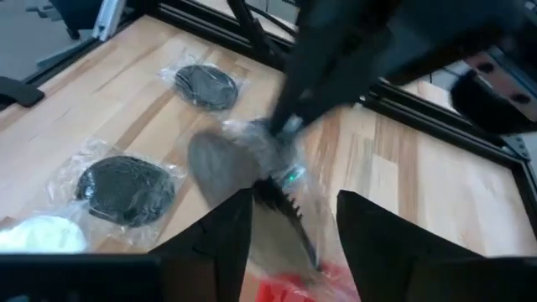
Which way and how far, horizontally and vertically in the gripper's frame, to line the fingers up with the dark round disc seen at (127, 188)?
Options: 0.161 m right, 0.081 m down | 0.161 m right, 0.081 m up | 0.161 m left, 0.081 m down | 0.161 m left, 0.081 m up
0.161 m left, 0.081 m down
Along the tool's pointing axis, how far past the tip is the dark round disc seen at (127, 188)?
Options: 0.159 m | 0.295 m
0.159 m
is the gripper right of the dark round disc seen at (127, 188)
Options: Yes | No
Yes
